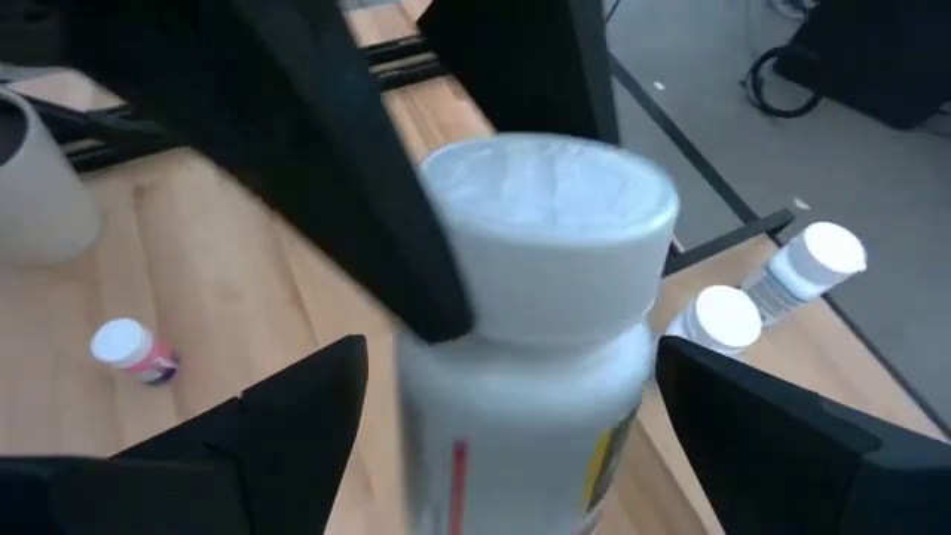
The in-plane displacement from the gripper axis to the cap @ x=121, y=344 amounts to 29.7 cm left and 13.6 cm down.
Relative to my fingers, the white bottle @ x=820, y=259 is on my right.
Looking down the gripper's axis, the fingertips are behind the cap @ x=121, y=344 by 24.8 cm.
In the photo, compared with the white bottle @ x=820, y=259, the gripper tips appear lower.
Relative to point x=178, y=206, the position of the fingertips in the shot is lower.
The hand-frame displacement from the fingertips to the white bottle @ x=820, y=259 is 21.2 cm right, 4.3 cm down and 19.3 cm forward.
